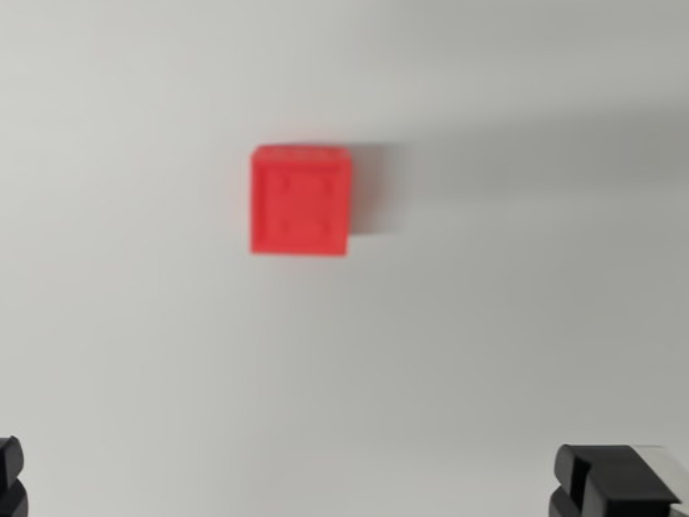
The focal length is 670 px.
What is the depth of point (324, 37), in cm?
38.2
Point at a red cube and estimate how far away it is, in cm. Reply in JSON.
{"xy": [301, 182], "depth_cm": 35.7}
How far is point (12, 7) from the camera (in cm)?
38.0
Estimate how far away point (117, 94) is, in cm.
39.3
